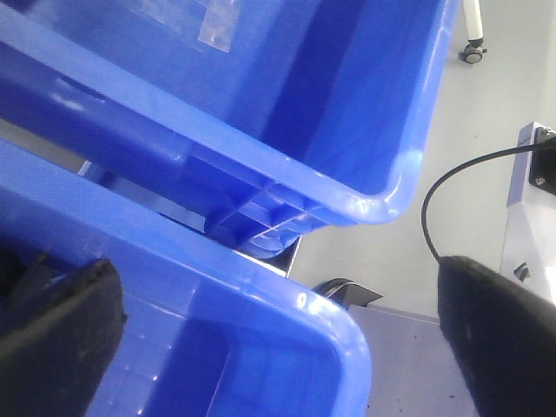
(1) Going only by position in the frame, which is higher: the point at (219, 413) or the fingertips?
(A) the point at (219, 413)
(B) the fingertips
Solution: (B)
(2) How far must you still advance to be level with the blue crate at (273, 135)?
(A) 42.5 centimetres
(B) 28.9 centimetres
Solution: (B)
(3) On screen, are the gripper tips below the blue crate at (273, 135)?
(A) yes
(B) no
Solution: (A)
